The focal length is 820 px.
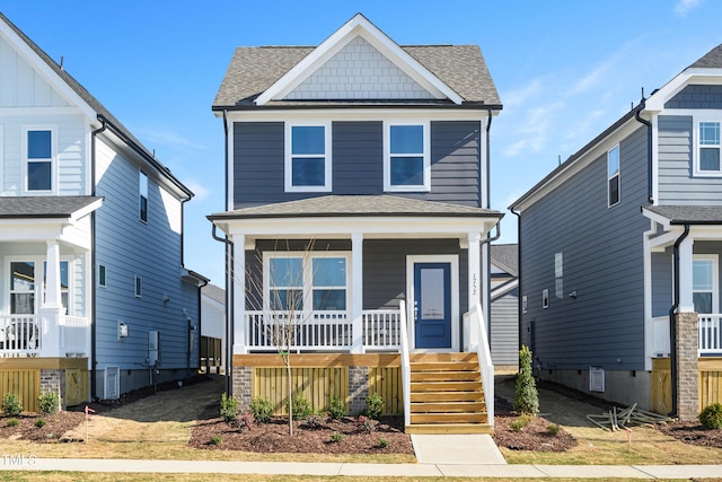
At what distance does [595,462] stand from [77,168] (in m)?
12.7

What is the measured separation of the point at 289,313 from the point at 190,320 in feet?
41.4

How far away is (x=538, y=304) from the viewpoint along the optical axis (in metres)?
26.7

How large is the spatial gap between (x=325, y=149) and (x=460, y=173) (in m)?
3.14

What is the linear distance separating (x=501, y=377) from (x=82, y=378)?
1336cm

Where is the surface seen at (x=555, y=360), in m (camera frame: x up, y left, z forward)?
(-3.56, -5.80, 24.58)

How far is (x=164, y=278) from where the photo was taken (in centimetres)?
2519

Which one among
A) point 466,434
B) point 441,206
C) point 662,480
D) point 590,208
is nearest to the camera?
point 662,480

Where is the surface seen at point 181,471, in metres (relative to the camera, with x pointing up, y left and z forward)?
(-3.37, 2.63, 12.07)

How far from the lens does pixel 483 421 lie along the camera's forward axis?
49.8 ft

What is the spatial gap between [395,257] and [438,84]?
410 cm

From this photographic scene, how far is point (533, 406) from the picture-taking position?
16.2 metres

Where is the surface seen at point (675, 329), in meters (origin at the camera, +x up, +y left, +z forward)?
(-1.75, -6.26, 16.44)

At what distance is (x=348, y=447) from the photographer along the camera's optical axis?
13953 millimetres

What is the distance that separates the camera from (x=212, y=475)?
11773 mm

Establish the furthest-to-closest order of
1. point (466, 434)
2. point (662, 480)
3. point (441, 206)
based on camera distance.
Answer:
point (441, 206) > point (466, 434) > point (662, 480)

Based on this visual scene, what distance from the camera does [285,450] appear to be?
13844 mm

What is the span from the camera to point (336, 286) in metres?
18.9

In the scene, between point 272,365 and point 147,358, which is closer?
point 272,365

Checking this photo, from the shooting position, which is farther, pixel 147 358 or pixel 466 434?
pixel 147 358

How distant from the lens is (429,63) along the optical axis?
2141cm

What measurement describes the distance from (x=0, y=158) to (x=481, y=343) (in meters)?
11.6

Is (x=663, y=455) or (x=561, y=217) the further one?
(x=561, y=217)
